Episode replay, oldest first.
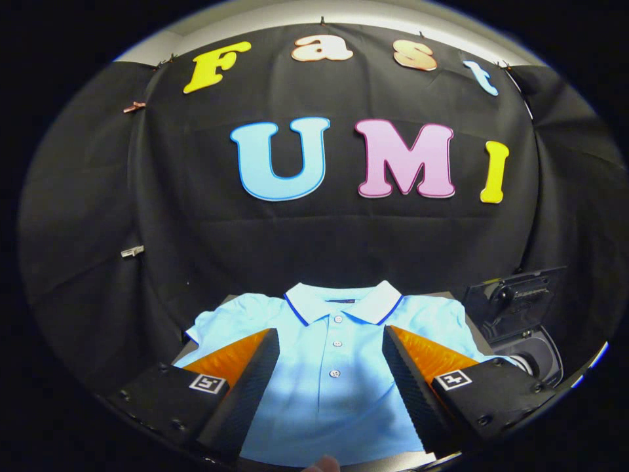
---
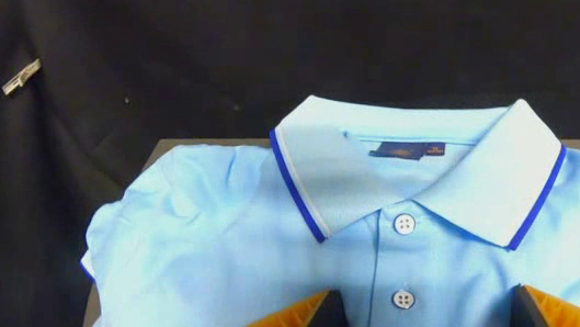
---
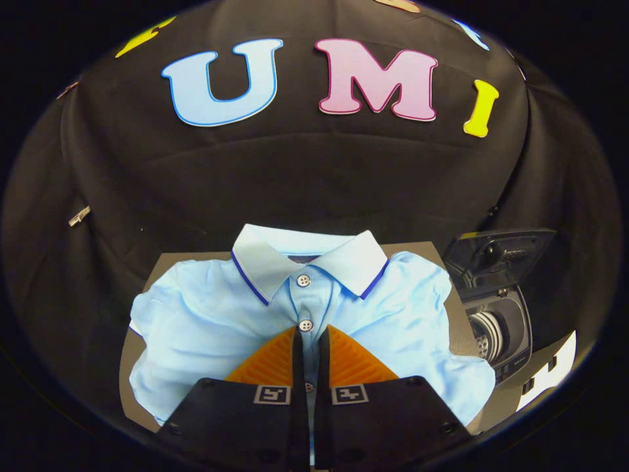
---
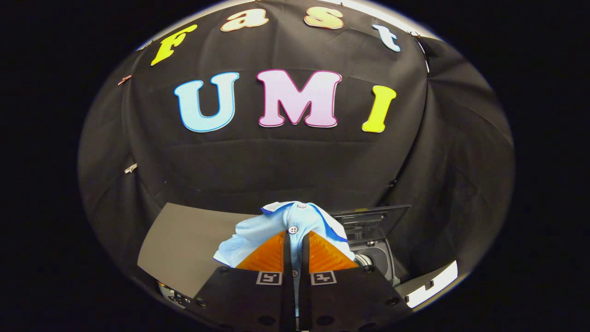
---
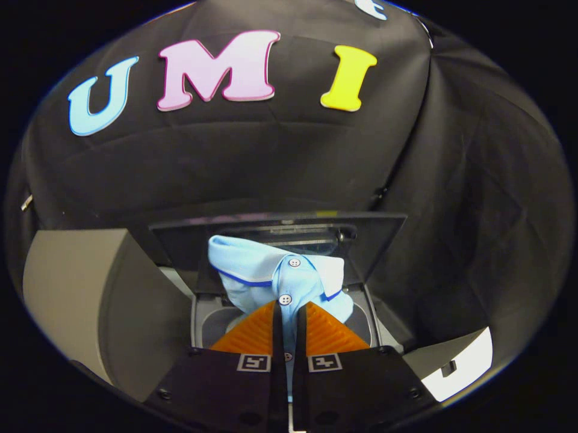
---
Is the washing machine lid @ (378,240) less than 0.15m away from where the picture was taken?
no
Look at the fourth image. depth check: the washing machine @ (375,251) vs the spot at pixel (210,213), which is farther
the spot at pixel (210,213)
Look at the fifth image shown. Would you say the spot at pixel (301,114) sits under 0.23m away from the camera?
no
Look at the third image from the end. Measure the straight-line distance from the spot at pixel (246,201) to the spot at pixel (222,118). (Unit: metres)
0.331m
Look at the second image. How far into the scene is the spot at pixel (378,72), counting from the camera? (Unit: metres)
0.675m
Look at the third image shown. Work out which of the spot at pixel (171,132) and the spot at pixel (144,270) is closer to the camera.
the spot at pixel (171,132)
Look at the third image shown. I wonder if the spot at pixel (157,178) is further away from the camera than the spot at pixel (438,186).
no
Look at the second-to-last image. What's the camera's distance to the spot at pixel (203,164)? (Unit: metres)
0.732m
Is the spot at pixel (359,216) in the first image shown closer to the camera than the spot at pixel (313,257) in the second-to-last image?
no
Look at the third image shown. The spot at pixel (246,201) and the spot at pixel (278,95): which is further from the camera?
the spot at pixel (246,201)
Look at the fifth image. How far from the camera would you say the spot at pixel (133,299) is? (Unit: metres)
0.183m
